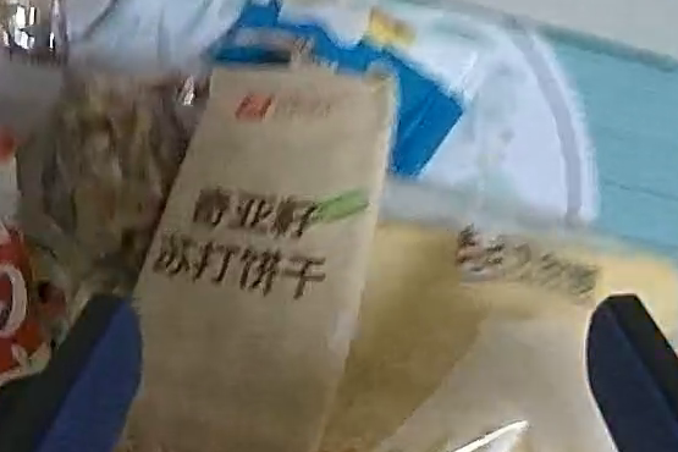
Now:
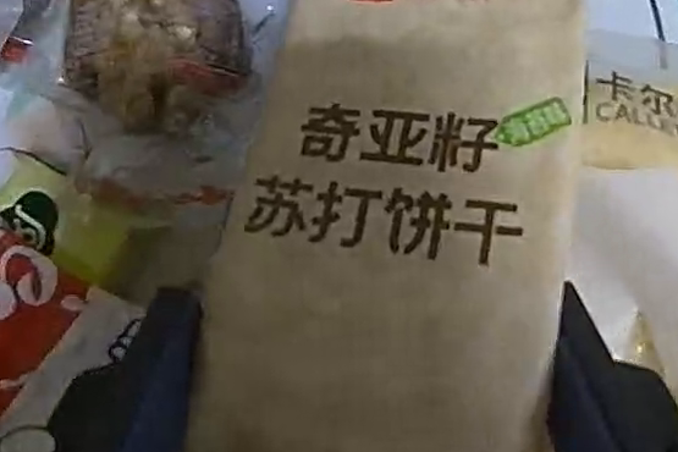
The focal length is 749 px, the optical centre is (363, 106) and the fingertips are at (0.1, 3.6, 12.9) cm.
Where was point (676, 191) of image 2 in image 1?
[563, 340]
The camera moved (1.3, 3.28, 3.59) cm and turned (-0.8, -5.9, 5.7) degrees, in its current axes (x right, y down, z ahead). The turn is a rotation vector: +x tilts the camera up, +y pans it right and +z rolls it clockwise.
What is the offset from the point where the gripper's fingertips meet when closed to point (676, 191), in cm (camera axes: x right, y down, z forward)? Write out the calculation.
Match in image 1: (563, 340)
Lens distortion: too large to triangulate
Depth by eye ≈ 12.4 cm
Right of the camera ≈ 5.5 cm
Down from the camera ≈ 1.5 cm
Offset = (right, down, depth) - fingertips = (5.5, 1.5, 12.4) - (0.1, 3.6, 12.9) = (5.4, -2.1, -0.5) cm
If I closed now, would that point be between the fingertips? no
